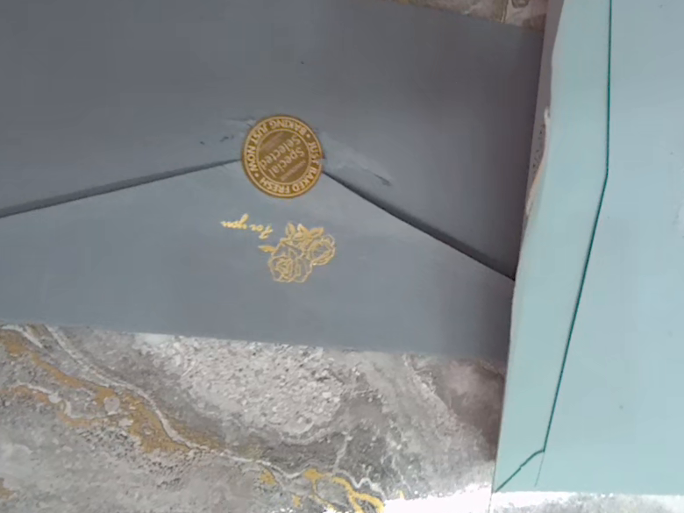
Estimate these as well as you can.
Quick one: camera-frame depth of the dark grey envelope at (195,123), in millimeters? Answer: 209 millimeters
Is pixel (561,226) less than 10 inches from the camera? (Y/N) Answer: Y
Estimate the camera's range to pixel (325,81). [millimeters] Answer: 202 millimeters
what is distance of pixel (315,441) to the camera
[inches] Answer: 9 inches
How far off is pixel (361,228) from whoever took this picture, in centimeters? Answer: 21 centimeters
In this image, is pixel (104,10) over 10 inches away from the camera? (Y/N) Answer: N
